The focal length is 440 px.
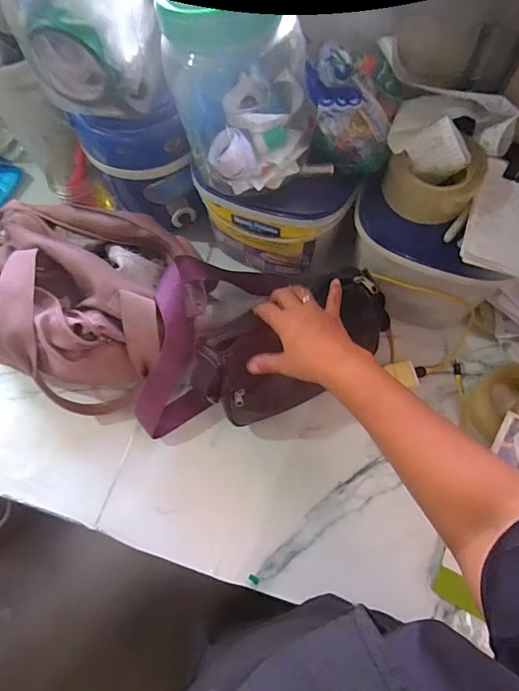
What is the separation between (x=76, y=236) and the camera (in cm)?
56.7

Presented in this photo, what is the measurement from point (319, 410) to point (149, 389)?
0.233 m

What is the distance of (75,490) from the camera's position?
591 millimetres

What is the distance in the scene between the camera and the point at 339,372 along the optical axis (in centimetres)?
42.7

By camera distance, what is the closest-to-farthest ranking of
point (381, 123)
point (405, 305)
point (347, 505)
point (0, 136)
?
point (381, 123), point (347, 505), point (405, 305), point (0, 136)

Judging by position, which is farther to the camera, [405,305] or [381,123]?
[405,305]

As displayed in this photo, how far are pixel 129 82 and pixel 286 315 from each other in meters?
0.304

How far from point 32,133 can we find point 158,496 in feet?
1.875

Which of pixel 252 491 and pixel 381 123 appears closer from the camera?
pixel 381 123

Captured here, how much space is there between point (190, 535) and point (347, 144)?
20.84 inches

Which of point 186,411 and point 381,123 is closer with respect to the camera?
point 381,123

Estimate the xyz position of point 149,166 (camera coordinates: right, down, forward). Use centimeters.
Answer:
(-15.3, -24.7, 60.9)

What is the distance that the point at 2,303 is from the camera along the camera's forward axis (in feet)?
1.627

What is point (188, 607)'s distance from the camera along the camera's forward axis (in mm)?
1336

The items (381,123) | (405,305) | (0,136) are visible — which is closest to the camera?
(381,123)

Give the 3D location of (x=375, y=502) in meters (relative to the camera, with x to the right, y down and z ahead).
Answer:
(0.156, 0.211, 0.593)

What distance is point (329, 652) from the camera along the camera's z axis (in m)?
0.231

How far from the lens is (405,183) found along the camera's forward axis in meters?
0.523

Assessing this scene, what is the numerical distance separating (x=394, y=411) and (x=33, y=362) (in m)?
0.411

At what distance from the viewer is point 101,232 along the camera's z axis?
1.855 ft

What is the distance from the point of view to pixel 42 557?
1.303 meters

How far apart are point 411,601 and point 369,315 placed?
1.181ft

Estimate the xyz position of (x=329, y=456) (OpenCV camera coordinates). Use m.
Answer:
(0.095, 0.151, 0.598)
